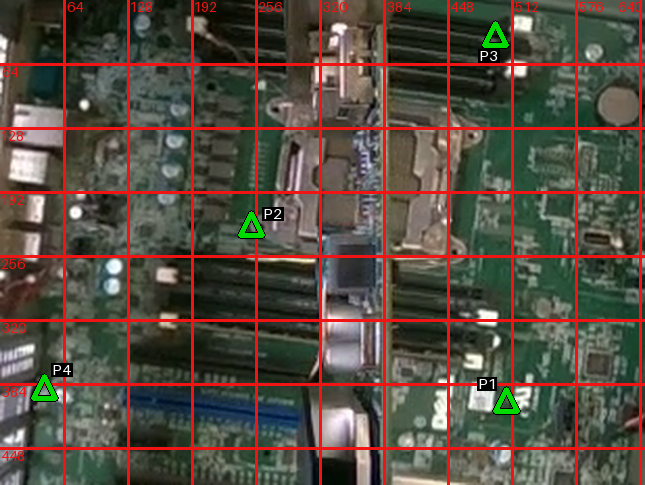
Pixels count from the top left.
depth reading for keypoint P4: 38 cm
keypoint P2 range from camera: 39 cm
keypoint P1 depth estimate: 39 cm
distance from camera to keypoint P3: 39 cm
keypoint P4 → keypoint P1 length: 22 cm
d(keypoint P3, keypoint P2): 14 cm
